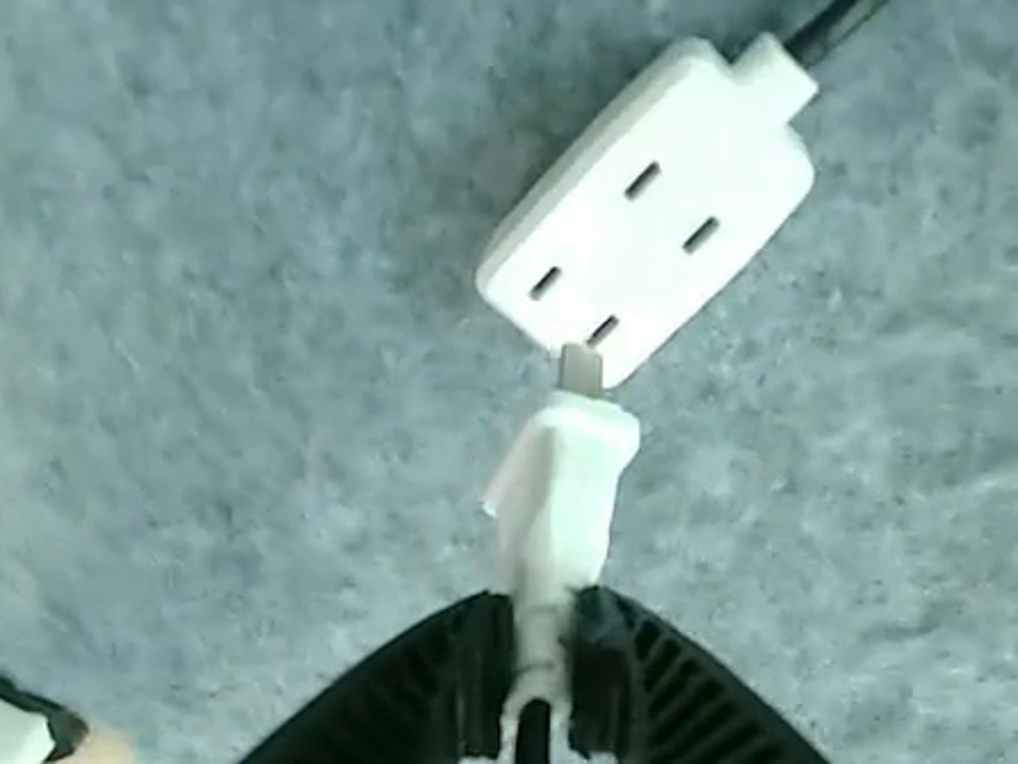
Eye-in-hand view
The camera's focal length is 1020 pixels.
From the lens, the outlet socket @ 649,226 is about 153 mm away.
The width across the outlet socket @ 649,226 works out to 31 mm.
The span of the outlet socket @ 649,226 along its longest direction is 56 mm.
